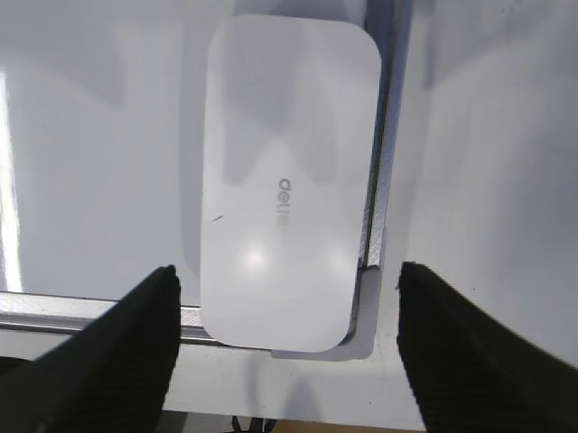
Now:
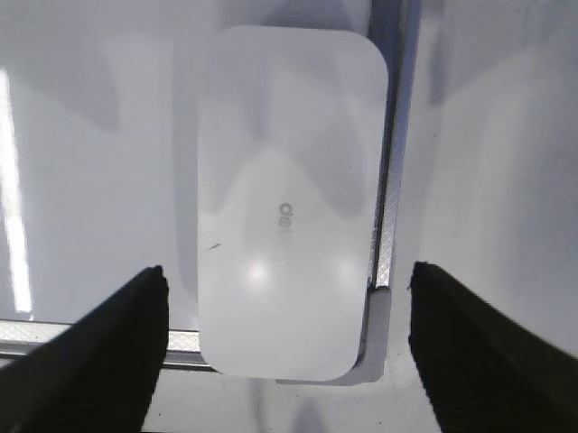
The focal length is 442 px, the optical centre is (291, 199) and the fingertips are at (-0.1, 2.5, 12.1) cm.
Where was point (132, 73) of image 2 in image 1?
[141, 56]
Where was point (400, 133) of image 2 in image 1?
[392, 121]
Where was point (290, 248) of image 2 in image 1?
[287, 229]
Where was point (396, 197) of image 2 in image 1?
[387, 180]
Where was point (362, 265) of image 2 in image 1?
[354, 246]
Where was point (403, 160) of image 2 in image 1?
[394, 145]
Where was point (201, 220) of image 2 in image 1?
[206, 194]
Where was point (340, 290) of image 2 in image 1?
[332, 272]
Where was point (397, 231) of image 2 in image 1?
[388, 215]
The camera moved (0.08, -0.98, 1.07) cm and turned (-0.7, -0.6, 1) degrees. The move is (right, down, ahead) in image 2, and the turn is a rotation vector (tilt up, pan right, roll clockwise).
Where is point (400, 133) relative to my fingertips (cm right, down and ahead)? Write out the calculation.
In image 1: (392, 121)
Lens distortion: small
With the camera's turn undone = (392, 121) rotated by (0.7, 0.6, -1) degrees = (396, 113)
Shift in y = 113 - 133 = -20 px
Pixels from centre = 113 - 199 = -86 px
Depth = (focal length * move down - pixels from centre * move ahead) / shift = (442 * (-0.98) - (-86) * 1.07) / (-20) = (-433.16 - (-92.02)) / (-20) = -341.14 / (-20) = 17.1 cm
Right of the camera = (x - centre x) * depth / focal length = (400 - 291) * 17.1 / 442 = 4.2 cm
Down from the camera = (y - centre y) * depth / focal length = (133 - 199) * 17.1 / 442 = -2.6 cm
Offset = (right, down, depth) - fingertips = (4.2, -2.6, 17.1) - (-0.1, 2.5, 12.1) = (4.3, -5.1, 5.0) cm
Between the fingers? no
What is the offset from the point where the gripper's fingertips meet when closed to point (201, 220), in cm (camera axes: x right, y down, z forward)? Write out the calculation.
In image 1: (206, 194)
Lens distortion: small
With the camera's turn undone = (206, 194) rotated by (0.7, 0.6, -1) degrees = (211, 190)
Shift in y = 190 - 220 = -30 px
Pixels from centre = 190 - 199 = -9 px
Depth = (focal length * move down - pixels from centre * move ahead) / shift = (442 * (-0.98) - (-9) * 1.07) / (-30) = (-433.16 - (-9.63)) / (-30) = -423.53 / (-30) = 14.1 cm
Right of the camera = (x - centre x) * depth / focal length = (201 - 291) * 14.1 / 442 = -2.9 cm
Down from the camera = (y - centre y) * depth / focal length = (220 - 199) * 14.1 / 442 = 0.7 cm
Offset = (right, down, depth) - fingertips = (-2.9, 0.7, 14.1) - (-0.1, 2.5, 12.1) = (-2.8, -1.8, 2.0) cm
Between the fingers? no
